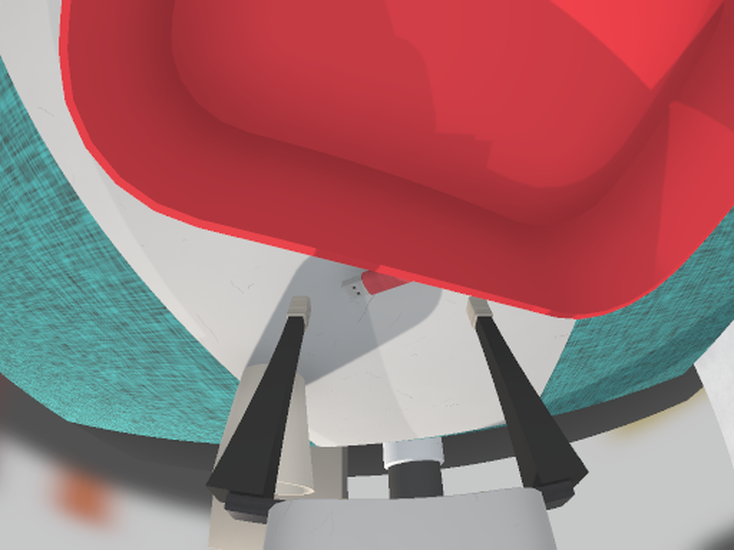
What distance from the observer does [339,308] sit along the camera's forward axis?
207mm

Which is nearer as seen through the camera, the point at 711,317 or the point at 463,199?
the point at 463,199

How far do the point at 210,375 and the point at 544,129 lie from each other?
0.302 m

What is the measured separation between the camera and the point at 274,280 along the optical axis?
18.7 centimetres

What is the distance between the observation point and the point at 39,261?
0.552 ft

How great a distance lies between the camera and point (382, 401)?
0.312 meters

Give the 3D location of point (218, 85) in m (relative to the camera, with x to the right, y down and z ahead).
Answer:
(-0.055, -0.071, 0.107)

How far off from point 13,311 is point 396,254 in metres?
0.376

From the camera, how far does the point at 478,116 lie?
0.120m

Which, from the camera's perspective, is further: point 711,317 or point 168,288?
point 711,317

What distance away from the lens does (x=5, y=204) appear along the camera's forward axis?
131 millimetres

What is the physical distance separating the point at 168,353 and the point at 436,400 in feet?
0.814

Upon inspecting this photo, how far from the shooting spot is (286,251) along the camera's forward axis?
0.566 ft

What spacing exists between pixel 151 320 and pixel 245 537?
131.0cm

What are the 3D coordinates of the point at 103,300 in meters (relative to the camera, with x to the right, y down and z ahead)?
(-0.190, 0.018, 0.199)

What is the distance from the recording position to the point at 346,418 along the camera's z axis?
0.344m

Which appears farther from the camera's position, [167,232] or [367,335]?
[367,335]

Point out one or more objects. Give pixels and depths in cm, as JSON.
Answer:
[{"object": "USB stick", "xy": [370, 284], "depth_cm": 17.8}]
